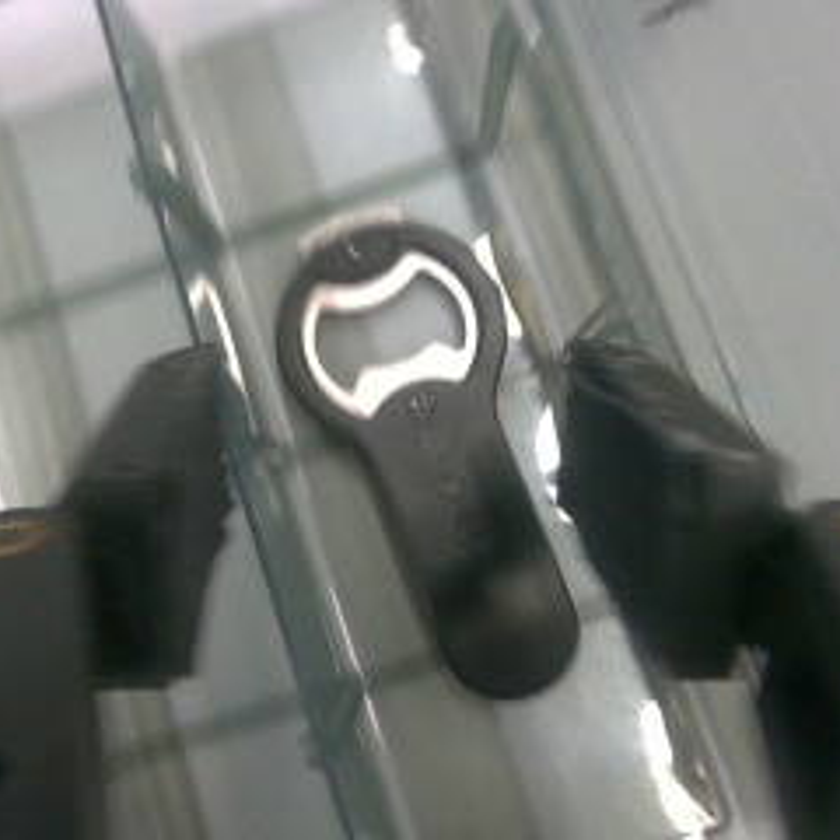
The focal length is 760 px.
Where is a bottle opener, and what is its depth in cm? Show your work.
Pixel: (435, 449)
Edge pixels: (365, 224), (473, 691)
Apparent size = √((473 - 365)² + (691 - 224)²) = 479 px
Real size ≈ 9.5 cm
Depth = focal length × real size / apparent size = 760 × 9.5 / 479 = 15.1 cm
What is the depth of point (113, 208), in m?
0.171
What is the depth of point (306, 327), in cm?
15.5
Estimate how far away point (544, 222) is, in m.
0.160
